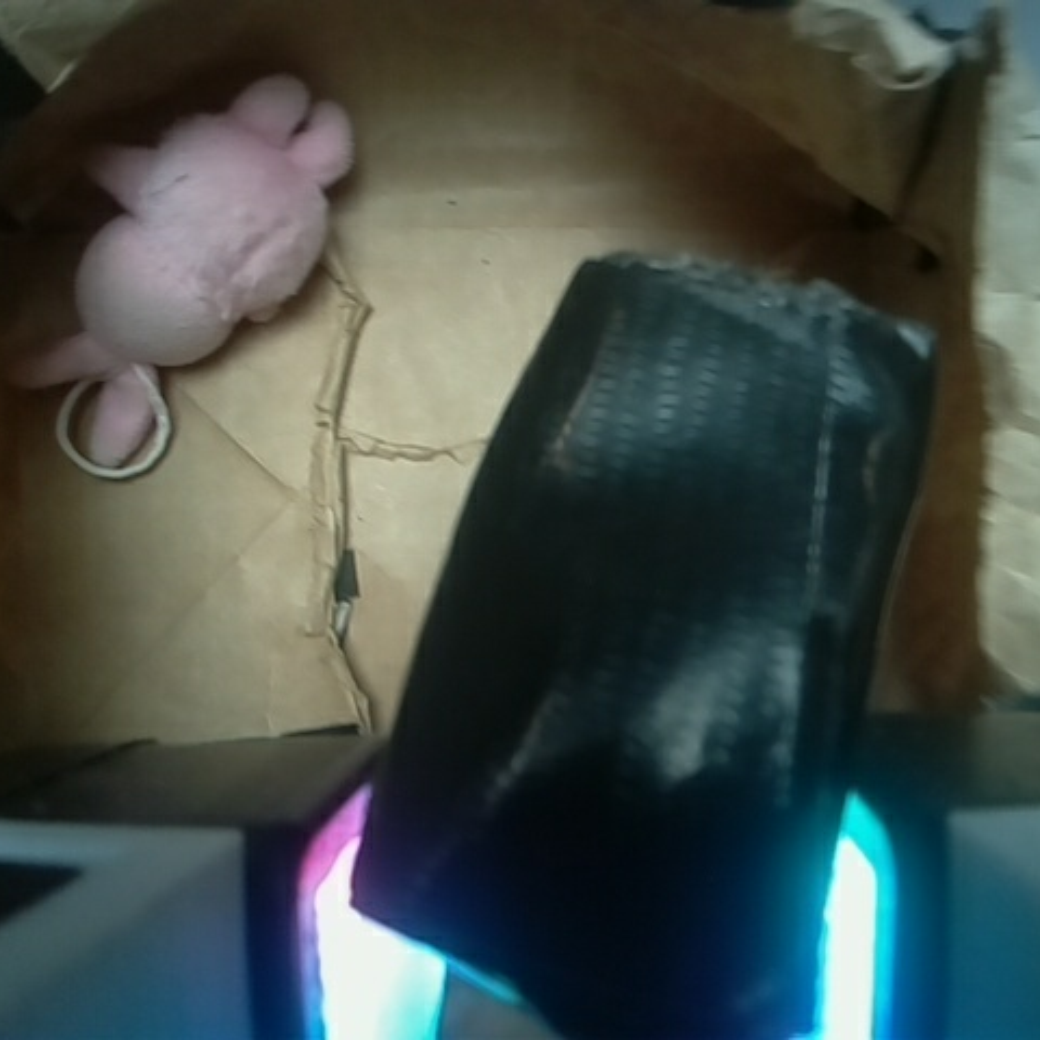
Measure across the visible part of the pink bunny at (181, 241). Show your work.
Physical size ≈ 10.5 cm
Opposite edges: (36, 387), (322, 100)
Apparent size = √((322 − 36)² + (387 − 100)²) = 405 px
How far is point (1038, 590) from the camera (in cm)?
10.7
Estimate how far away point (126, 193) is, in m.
0.16
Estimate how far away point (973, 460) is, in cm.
11.1
